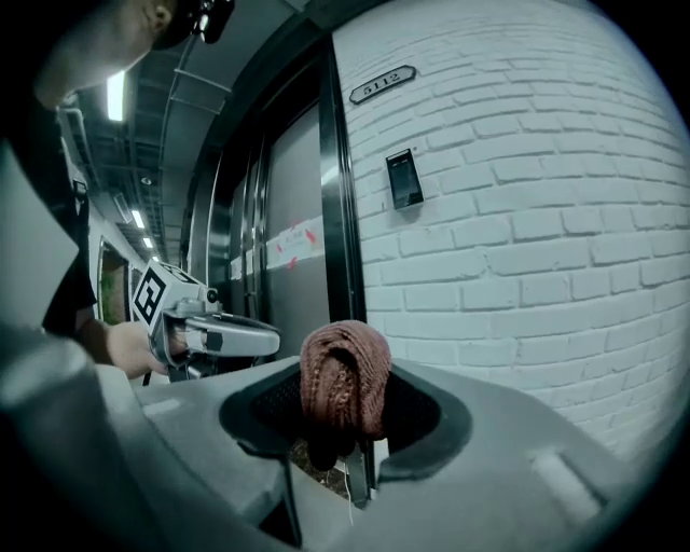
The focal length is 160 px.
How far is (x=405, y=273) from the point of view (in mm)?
376

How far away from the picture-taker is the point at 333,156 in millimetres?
448

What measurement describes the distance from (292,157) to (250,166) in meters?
0.60

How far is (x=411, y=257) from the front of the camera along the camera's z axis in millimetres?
368

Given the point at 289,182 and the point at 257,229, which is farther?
the point at 257,229

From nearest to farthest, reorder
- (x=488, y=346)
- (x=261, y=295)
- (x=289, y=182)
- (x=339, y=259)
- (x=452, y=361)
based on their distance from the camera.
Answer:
1. (x=488, y=346)
2. (x=452, y=361)
3. (x=339, y=259)
4. (x=289, y=182)
5. (x=261, y=295)

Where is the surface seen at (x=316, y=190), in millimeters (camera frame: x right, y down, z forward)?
(-158, -452, 795)

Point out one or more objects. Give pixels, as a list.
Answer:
- rust-brown knitted cloth (343,381)

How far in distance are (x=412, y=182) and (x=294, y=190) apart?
81.6 cm

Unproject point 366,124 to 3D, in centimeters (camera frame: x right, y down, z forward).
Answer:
(6.5, -50.3, 42.4)

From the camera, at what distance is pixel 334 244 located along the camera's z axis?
0.45 m

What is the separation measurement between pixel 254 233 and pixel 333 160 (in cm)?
89.8

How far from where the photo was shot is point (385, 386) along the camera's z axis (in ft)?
0.25

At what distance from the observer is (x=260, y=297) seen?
1073 millimetres

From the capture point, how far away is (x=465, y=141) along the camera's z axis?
0.890 feet

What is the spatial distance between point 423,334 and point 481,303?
147mm

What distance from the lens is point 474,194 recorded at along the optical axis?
277 mm

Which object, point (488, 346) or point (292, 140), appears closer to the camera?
point (488, 346)
